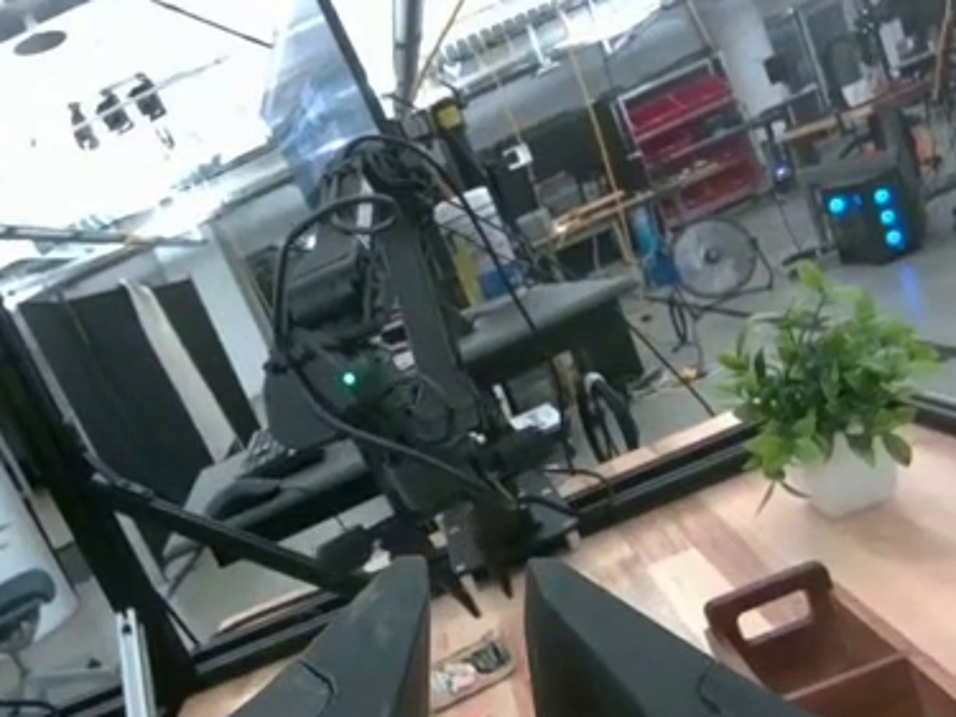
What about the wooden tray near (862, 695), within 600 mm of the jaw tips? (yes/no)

yes

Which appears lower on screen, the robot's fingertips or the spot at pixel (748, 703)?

the spot at pixel (748, 703)

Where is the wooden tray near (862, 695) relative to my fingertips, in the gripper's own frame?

right 209 mm, down 193 mm and forward 229 mm

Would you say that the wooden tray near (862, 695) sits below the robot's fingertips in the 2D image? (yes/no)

yes

